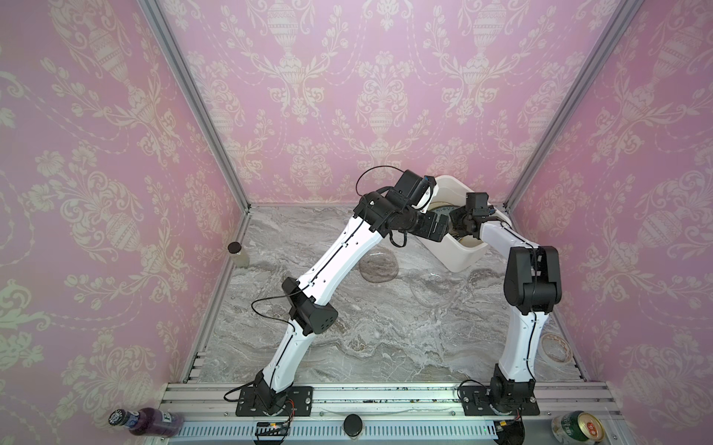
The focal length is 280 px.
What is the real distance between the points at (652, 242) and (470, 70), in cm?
66.0
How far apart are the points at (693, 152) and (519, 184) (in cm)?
58.5
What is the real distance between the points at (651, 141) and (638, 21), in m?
0.311
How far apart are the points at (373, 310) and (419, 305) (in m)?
0.158
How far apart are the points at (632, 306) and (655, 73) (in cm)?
56.9
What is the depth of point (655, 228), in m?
0.655
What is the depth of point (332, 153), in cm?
106.6
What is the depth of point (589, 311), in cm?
83.9
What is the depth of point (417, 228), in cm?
65.4
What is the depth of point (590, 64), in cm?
79.9
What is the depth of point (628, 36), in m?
0.720
